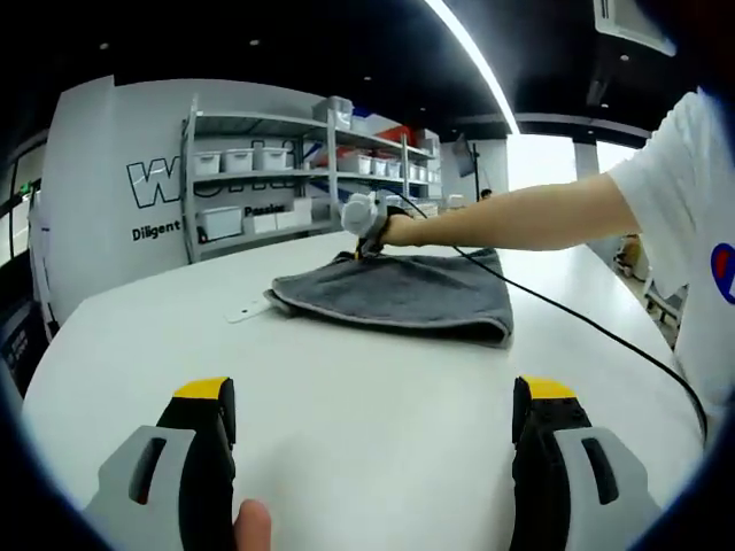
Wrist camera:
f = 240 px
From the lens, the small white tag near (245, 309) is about 13.3 in away.
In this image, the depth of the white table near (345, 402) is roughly 6.6 in.
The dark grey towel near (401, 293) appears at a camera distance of 13.6 in.
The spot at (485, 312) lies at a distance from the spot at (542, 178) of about 253.1 in.
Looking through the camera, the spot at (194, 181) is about 54.7 in away.
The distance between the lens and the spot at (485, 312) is 9.9 in.
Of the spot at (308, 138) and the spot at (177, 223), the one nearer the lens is the spot at (177, 223).
